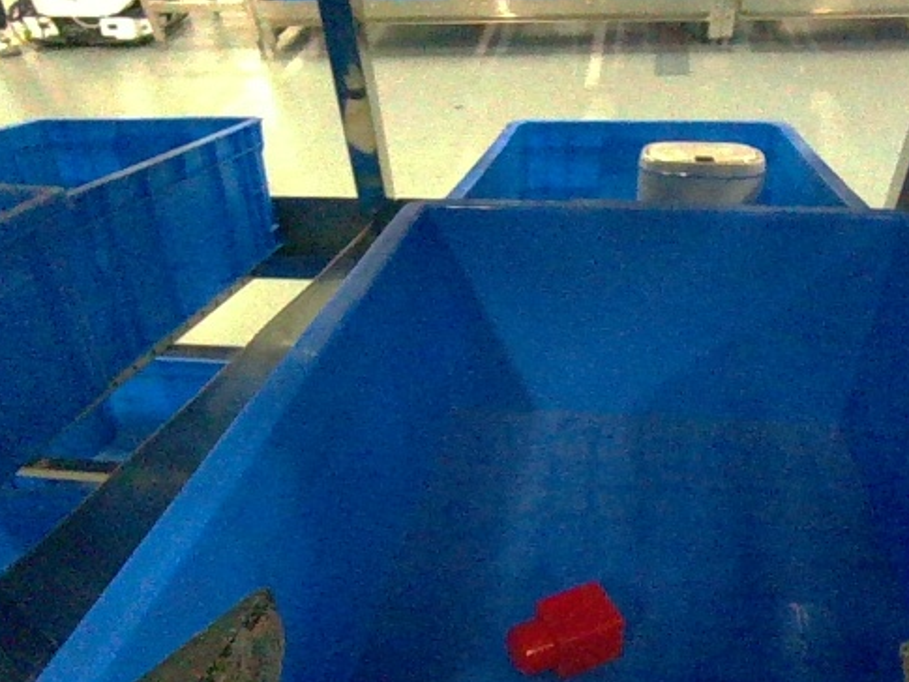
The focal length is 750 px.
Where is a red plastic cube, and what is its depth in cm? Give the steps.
Position in the image: (568, 630)
Edge pixels: (511, 656), (620, 613)
Span in the image = √((620 − 511)² + (656 − 613)²) = 117 px
Real span ≈ 6.2 cm
Distance = focal length × real span / span in the image = 750 × 6.2 / 117 = 39.7 cm
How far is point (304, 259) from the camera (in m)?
1.033
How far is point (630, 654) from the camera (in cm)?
41.6
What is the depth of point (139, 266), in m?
0.723
